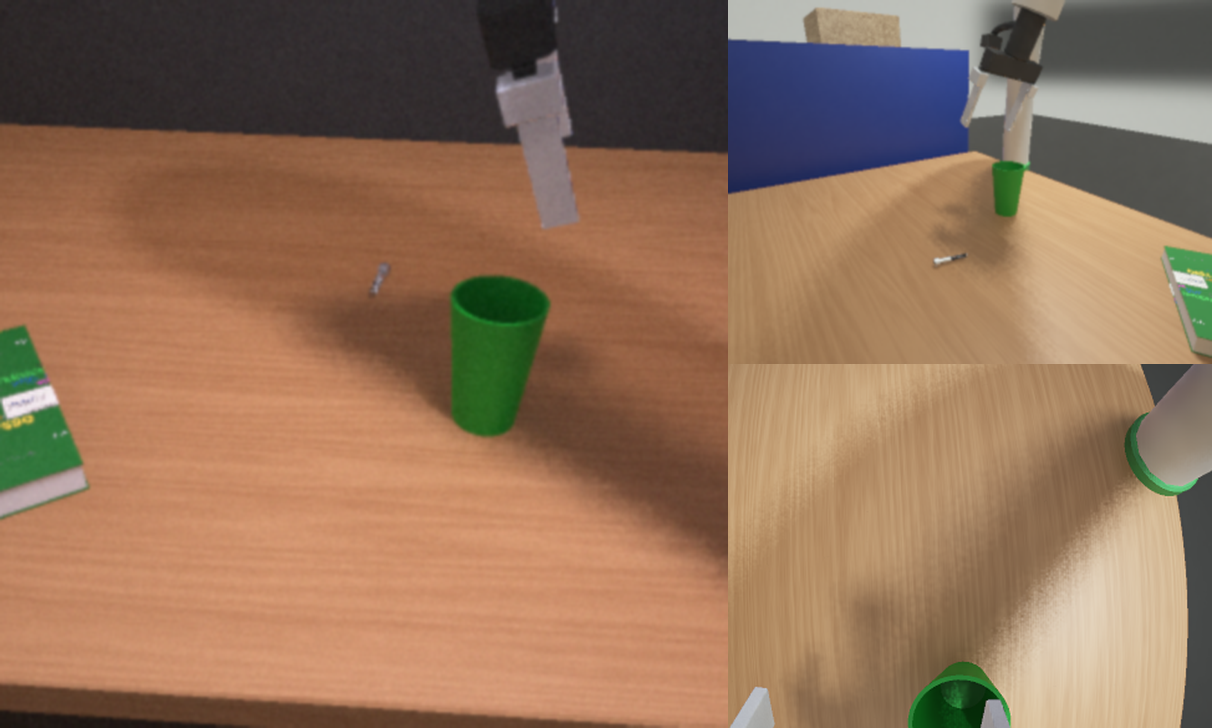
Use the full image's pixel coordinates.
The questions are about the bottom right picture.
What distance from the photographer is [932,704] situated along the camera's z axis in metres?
0.266

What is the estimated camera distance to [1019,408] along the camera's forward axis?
0.351 meters

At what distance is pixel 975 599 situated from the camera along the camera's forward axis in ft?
1.056

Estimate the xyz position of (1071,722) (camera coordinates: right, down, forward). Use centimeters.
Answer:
(10.7, 16.6, 30.4)

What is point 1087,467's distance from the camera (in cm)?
34.1

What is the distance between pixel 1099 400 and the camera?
1.158 ft

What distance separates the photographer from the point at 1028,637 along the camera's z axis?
31.7 centimetres

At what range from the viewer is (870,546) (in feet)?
1.081

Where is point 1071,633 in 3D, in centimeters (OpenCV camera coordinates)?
(9.9, 8.0, 31.7)

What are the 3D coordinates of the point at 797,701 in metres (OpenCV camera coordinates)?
(-0.177, 0.161, 0.306)

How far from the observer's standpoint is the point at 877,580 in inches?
12.78

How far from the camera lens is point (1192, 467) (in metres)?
0.266
